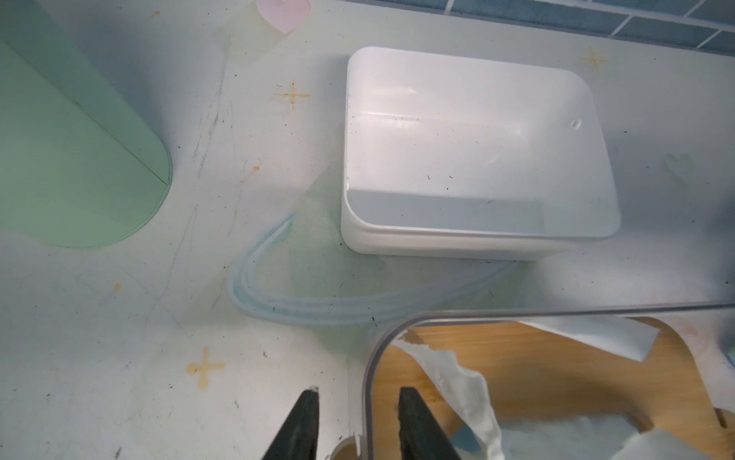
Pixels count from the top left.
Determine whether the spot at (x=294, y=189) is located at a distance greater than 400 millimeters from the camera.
No.
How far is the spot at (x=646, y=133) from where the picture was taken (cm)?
27.2 centimeters.
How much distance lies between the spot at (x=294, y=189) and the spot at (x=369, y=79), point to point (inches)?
4.4 inches.
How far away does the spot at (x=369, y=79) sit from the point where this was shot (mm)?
222 millimeters.
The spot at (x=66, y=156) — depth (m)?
0.129 meters.
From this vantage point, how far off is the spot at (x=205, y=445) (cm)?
16.5 centimeters.
